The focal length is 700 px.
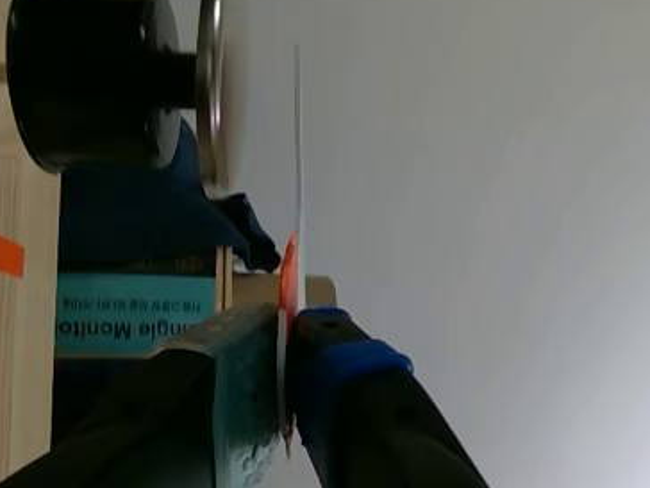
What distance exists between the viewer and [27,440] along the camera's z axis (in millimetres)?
436

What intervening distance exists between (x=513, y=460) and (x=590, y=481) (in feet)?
0.65

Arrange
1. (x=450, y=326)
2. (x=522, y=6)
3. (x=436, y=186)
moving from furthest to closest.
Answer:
(x=450, y=326), (x=436, y=186), (x=522, y=6)

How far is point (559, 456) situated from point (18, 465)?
1.25m

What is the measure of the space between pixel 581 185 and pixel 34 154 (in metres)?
1.02

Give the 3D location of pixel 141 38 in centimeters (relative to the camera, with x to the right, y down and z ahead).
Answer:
(-3.4, -3.8, 13.6)

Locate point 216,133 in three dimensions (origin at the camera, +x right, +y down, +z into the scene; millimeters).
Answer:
(-20, -20, 134)

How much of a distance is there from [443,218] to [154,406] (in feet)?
3.38

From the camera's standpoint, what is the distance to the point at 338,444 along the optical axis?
10.0 cm

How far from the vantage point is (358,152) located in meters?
1.03

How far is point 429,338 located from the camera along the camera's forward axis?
1234mm

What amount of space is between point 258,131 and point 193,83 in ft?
2.92

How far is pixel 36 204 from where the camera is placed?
0.46m

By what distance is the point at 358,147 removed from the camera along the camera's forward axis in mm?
1029

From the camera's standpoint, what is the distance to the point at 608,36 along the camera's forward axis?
3.091 feet

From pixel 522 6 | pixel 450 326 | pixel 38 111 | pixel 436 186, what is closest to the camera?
pixel 38 111

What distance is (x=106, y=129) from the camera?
13.9cm

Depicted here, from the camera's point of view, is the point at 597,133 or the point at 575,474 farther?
the point at 575,474

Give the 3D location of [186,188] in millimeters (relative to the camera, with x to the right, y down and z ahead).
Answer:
(-116, -46, 602)

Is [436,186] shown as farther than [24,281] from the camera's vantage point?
Yes

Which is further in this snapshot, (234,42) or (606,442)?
(606,442)

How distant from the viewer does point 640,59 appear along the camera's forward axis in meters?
0.96

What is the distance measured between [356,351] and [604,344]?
49.11 inches
